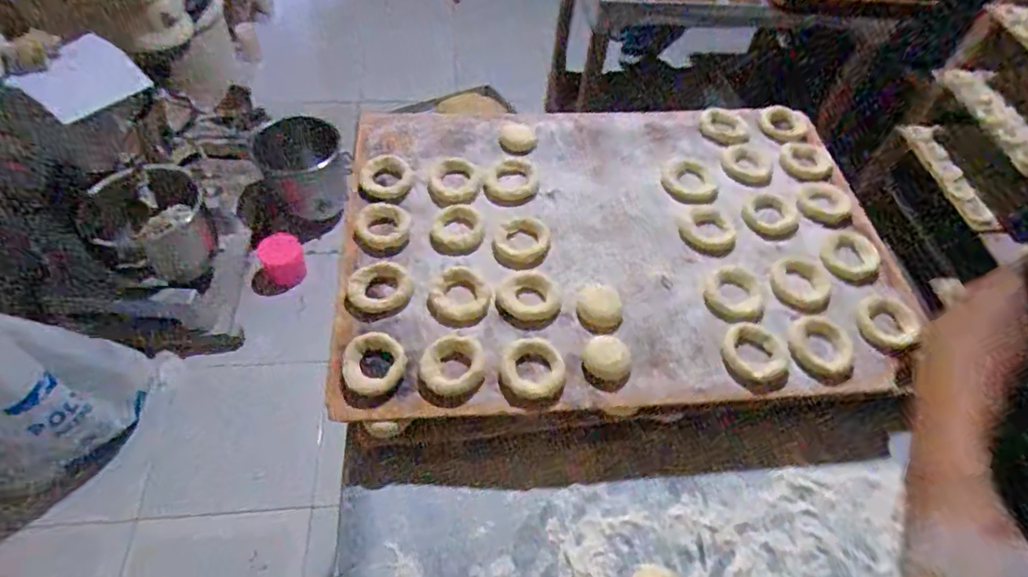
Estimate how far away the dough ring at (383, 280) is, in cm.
55.9
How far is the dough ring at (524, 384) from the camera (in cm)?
52.4
